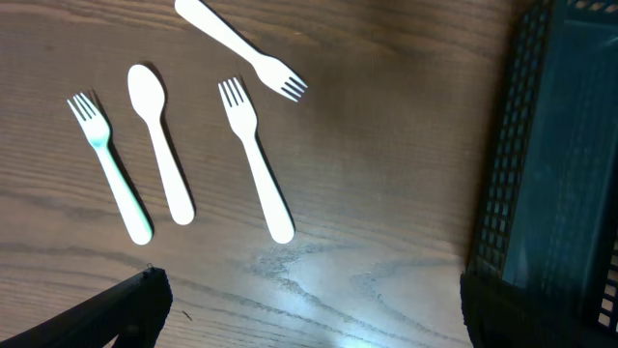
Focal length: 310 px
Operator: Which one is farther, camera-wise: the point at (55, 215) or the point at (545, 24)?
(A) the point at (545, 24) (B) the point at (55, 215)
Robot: (B) the point at (55, 215)
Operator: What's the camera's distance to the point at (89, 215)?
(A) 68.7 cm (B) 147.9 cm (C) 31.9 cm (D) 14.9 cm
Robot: (C) 31.9 cm
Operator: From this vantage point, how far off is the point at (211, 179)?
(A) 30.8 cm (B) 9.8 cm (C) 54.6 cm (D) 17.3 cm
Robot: (A) 30.8 cm
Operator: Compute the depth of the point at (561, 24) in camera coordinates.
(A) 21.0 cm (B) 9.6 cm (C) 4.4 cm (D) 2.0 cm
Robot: (A) 21.0 cm
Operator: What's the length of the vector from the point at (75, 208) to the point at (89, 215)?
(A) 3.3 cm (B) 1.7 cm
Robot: (B) 1.7 cm
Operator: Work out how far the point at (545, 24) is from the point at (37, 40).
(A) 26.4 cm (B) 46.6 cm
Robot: (B) 46.6 cm
